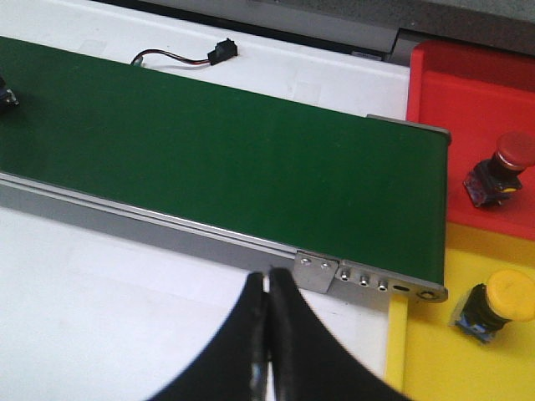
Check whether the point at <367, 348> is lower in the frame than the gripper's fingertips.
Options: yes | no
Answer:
yes
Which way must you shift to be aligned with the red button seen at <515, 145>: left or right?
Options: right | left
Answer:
right
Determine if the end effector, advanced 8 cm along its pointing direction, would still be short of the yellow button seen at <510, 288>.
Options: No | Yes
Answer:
Yes
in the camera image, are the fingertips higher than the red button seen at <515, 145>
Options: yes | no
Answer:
no
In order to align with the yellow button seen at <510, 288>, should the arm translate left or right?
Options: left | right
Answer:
right
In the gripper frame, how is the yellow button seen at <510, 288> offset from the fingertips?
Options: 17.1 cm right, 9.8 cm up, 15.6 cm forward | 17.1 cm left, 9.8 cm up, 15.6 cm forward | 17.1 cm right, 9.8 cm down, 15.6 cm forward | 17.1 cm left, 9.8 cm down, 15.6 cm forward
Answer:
17.1 cm right, 9.8 cm down, 15.6 cm forward
